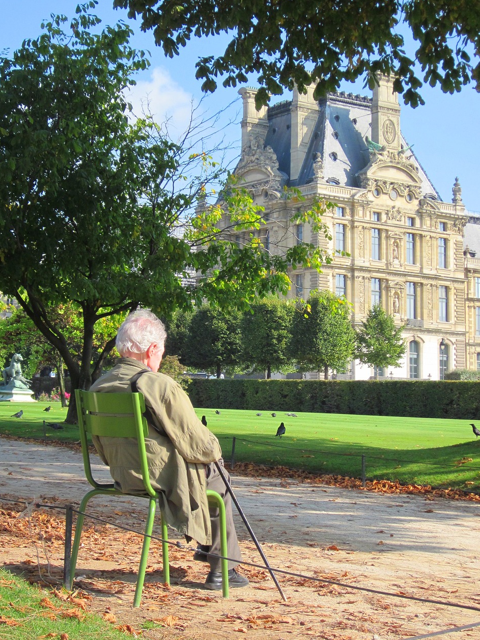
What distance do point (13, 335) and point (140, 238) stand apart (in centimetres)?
1880

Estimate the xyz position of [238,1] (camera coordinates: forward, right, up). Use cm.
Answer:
(942, -2, 359)

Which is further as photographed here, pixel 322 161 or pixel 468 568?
pixel 322 161

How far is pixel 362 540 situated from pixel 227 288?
10.8m

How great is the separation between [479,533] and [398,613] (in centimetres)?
343

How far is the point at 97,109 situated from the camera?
16.1m

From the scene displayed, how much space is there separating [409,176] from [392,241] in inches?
251

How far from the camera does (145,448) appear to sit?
174 inches

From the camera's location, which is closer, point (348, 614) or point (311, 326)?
point (348, 614)

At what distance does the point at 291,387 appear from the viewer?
44.4 meters

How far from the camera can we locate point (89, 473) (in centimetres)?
497

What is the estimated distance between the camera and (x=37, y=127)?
15.1m

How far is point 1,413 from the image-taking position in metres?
29.2

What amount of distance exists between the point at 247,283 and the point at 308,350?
41.7 m

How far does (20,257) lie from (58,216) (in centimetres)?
109

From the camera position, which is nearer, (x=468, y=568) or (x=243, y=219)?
(x=468, y=568)

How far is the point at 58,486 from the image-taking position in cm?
1001

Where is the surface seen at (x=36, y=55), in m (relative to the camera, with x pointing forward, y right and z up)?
(15.68, -3.82, 4.97)

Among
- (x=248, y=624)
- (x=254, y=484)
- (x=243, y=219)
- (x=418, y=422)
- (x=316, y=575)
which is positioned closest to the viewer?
(x=248, y=624)

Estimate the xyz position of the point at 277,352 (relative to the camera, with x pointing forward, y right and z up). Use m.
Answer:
(59.87, 2.66, -2.30)

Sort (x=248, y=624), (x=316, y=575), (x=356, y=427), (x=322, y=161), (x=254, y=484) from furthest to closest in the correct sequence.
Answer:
(x=322, y=161) > (x=356, y=427) > (x=254, y=484) > (x=316, y=575) > (x=248, y=624)

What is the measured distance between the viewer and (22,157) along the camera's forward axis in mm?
14532

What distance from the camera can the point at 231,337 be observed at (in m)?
63.3
